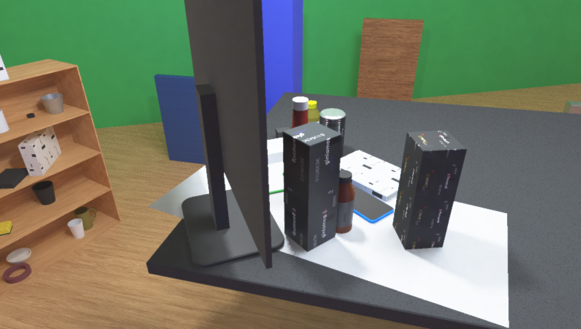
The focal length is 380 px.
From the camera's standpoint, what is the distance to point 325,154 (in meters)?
0.612

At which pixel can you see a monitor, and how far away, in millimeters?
(230,135), 547 millimeters

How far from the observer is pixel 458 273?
63.9 centimetres

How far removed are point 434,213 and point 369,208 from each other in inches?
6.24

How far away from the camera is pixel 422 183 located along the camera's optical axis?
2.038ft

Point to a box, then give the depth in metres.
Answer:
(427, 188), 0.627 metres

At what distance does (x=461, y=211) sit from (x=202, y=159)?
6.999ft

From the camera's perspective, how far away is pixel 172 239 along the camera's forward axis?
72.0 centimetres

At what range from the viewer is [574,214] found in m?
0.780

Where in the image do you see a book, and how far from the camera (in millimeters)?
(372, 175), 894 millimeters

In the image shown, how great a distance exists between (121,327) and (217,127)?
1.281 m

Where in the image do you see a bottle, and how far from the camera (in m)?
(345, 203), 0.697 m

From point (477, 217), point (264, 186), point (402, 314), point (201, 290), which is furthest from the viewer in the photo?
point (201, 290)

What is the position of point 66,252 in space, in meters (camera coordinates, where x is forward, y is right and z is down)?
(1.906, -1.126, 0.443)

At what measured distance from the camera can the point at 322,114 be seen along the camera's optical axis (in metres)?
0.946

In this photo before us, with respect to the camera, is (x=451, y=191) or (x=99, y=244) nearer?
(x=451, y=191)

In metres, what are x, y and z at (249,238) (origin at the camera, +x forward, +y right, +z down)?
(0.705, -0.077, 0.138)

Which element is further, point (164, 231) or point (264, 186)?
point (164, 231)

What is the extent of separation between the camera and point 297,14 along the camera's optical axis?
230.7 cm

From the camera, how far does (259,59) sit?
0.348 metres

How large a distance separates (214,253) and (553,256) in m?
0.603
